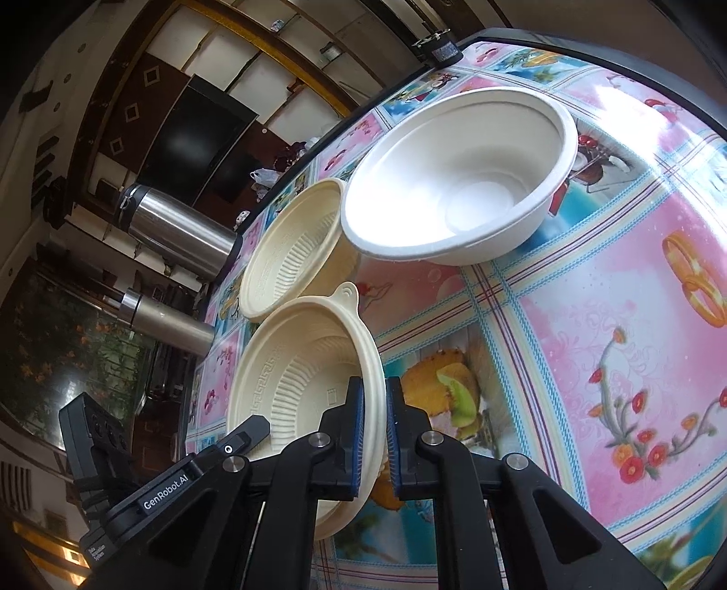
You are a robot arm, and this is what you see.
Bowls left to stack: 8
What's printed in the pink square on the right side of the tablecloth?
It has a pair of gold rings and a curving spray of red and orange flowers.
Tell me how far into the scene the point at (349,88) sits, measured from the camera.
Looks like 1.609 metres.
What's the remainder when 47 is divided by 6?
5
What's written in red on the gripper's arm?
The lettering on the gripper isn't red; it's white and reads GenRobot.AI.
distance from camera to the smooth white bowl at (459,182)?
Somewhere near 0.186 metres.
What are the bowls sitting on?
A table with a patterned tablecloth
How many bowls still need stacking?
8 bowls
